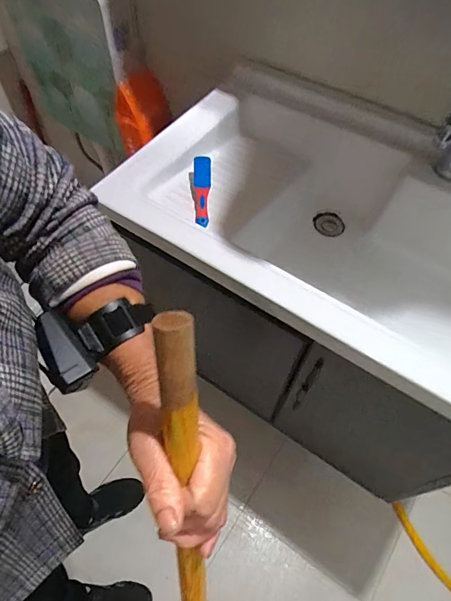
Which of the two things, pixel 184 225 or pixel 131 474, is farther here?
pixel 131 474

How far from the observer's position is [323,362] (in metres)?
0.643

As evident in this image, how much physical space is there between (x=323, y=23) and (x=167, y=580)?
4.395ft

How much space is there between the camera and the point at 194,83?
44.68 inches

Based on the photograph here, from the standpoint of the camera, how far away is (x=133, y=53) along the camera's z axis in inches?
44.22

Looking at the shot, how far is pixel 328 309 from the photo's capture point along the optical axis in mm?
591

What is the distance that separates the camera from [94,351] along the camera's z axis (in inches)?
12.93

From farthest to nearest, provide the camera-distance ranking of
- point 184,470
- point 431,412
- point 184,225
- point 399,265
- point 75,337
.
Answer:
point 399,265
point 184,225
point 431,412
point 75,337
point 184,470

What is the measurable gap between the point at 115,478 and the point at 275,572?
502 mm

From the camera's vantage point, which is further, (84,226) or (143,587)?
(143,587)

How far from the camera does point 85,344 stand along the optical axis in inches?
12.85

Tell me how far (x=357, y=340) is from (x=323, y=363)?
96mm

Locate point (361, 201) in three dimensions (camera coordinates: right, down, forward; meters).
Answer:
(0.284, -0.203, 0.886)

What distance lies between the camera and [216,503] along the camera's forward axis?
0.262m

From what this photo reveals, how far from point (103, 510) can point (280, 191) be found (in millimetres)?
923

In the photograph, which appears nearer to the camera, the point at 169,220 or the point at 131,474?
the point at 169,220

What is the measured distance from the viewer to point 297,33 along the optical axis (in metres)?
0.965

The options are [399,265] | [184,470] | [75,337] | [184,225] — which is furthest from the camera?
[399,265]

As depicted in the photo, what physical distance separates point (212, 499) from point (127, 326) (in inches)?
6.11

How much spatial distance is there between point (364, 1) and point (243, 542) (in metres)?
1.240

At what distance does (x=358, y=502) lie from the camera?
0.997 meters

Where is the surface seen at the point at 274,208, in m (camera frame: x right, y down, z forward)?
(0.106, -0.199, 0.910)

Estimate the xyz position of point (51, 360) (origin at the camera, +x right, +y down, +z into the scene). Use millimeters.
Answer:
(-140, 49, 306)
